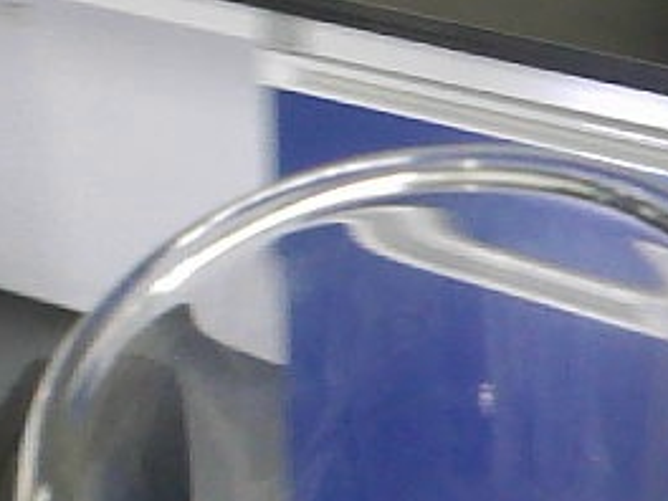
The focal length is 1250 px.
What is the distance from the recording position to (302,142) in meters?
1.100

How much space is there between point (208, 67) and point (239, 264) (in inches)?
57.21

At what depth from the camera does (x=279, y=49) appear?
41.40 inches

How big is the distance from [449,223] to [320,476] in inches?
1.12

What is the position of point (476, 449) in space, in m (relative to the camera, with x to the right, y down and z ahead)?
(0.015, 0.020, 0.129)

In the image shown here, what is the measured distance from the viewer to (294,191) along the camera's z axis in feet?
0.387

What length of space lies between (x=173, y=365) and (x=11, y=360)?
1.765 metres

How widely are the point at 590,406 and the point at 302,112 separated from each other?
3.184 ft

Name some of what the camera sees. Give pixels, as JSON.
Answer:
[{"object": "beaker", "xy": [431, 433]}]

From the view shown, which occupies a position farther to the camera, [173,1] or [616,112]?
[173,1]

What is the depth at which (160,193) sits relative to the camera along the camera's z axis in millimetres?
1687

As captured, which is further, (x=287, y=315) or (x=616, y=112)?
(x=616, y=112)

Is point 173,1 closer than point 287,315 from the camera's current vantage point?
No

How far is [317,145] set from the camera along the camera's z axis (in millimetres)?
1090

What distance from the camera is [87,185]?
1.733m

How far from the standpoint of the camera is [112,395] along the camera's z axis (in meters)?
0.110

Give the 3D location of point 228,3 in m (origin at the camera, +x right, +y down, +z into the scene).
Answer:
(-0.088, -0.205, 1.034)

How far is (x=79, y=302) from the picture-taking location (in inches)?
72.94
